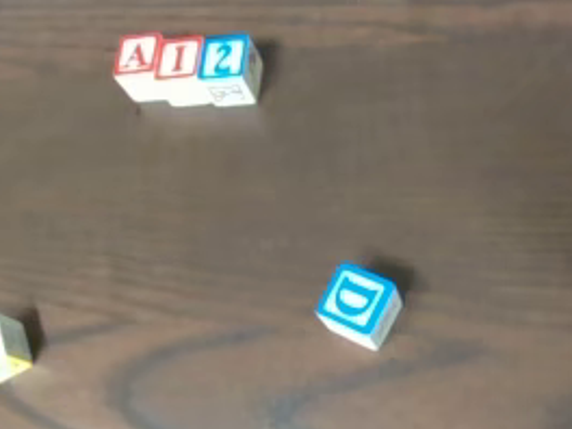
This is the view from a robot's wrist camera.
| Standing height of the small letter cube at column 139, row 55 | 30 millimetres |
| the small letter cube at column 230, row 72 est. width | 37 millimetres |
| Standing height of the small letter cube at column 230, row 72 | 31 millimetres |
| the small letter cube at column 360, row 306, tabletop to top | 30 millimetres |
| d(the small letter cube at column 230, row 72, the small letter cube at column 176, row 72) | 36 millimetres |
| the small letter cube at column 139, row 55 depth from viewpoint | 443 millimetres |
